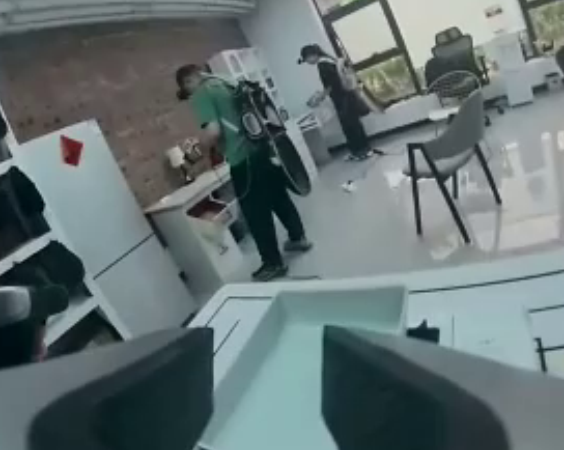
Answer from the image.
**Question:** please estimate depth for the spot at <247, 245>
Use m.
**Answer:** 2.85 m

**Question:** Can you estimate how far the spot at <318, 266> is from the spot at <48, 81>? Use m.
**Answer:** 2.56 m

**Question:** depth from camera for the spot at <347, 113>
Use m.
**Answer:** 3.43 m

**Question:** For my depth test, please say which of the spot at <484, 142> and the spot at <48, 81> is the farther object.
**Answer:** The spot at <484, 142>

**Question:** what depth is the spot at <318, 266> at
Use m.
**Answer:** 2.13 m

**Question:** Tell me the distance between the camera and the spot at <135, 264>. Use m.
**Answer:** 1.94 m

